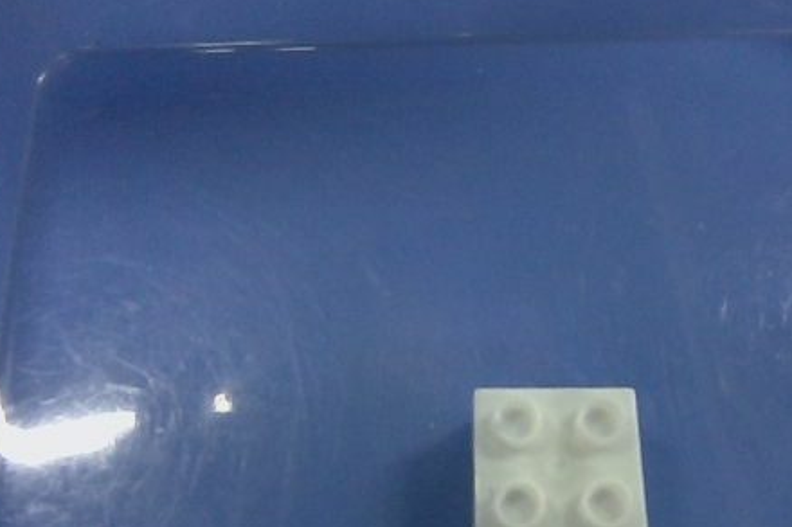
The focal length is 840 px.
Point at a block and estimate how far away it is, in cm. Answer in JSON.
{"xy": [557, 450], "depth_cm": 15.7}
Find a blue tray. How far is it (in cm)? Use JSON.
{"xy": [265, 195], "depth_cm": 20.0}
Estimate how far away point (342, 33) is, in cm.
21.7
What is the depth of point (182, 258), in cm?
19.3
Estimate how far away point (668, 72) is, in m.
0.22
